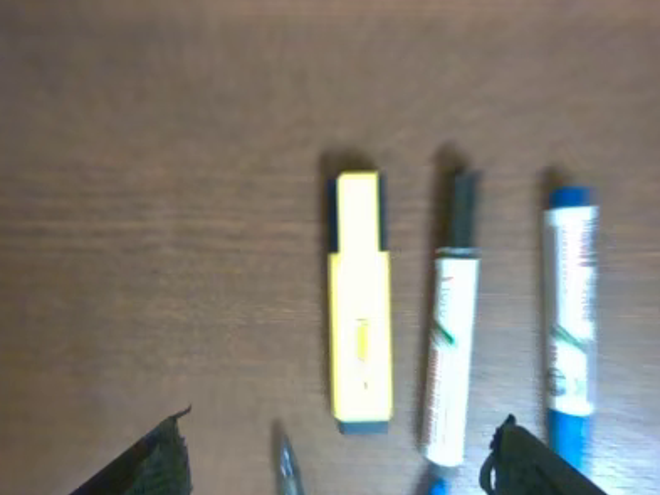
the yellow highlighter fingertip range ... 147 millimetres
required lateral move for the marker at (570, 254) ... right
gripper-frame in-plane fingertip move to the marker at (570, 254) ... right 99 millimetres, down 29 millimetres
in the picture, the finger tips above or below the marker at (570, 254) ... below
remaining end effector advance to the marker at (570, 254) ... 146 millimetres
